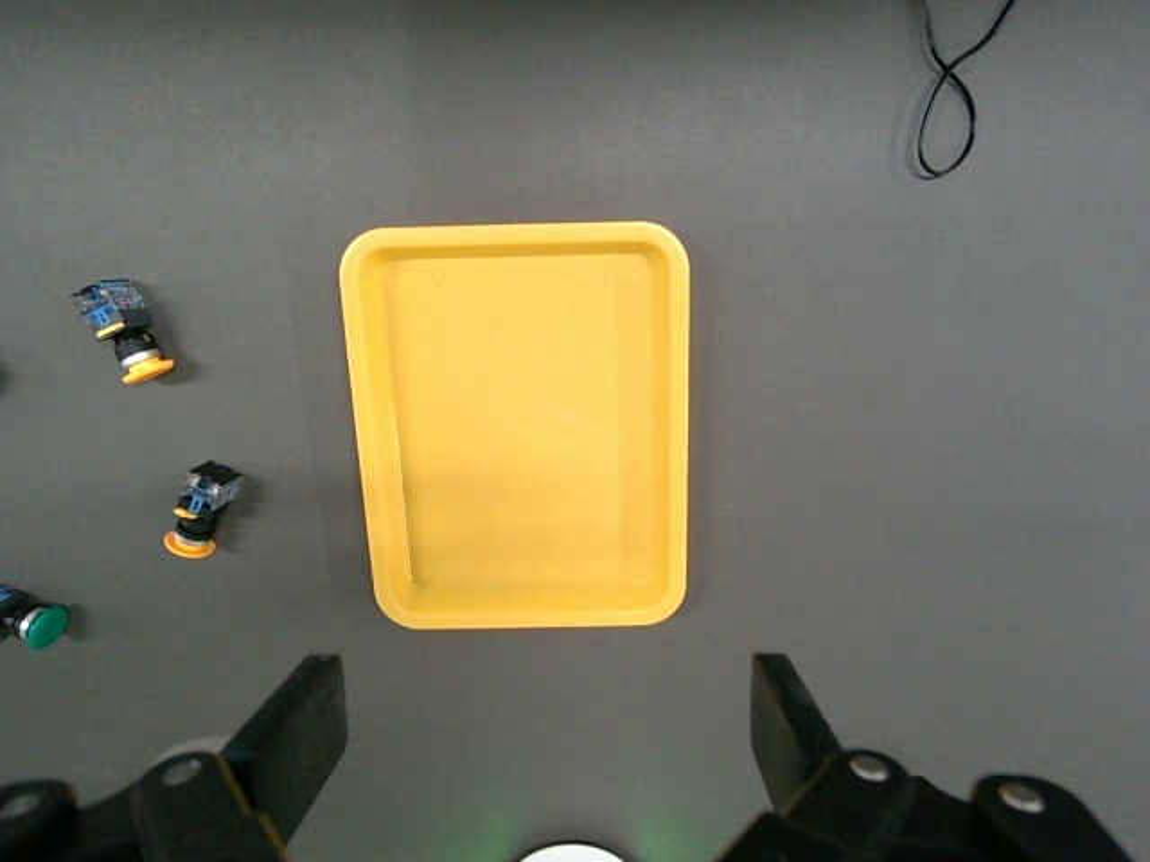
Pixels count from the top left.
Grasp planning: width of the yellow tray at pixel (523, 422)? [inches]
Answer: 10 inches
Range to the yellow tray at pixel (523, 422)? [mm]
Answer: 581 millimeters
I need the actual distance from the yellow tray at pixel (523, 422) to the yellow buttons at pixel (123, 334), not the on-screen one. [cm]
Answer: 32 centimeters
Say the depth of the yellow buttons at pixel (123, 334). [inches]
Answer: 21 inches
